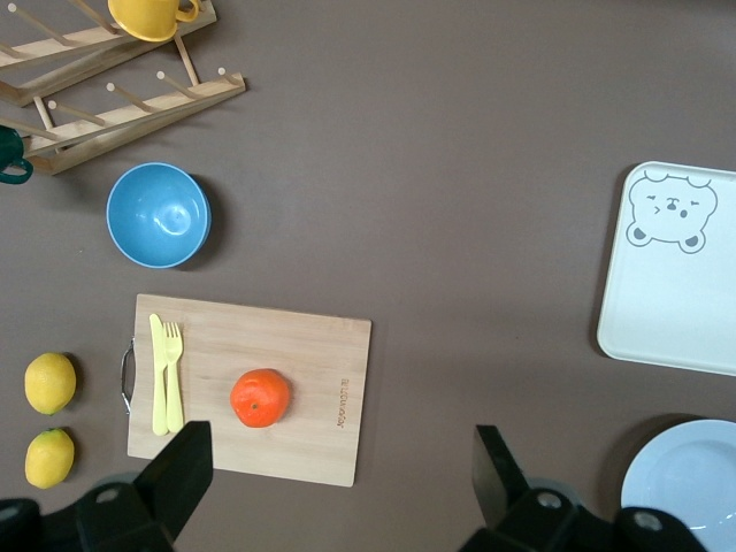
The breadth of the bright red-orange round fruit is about 0.074 m.
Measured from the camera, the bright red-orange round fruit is 0.563 m away.
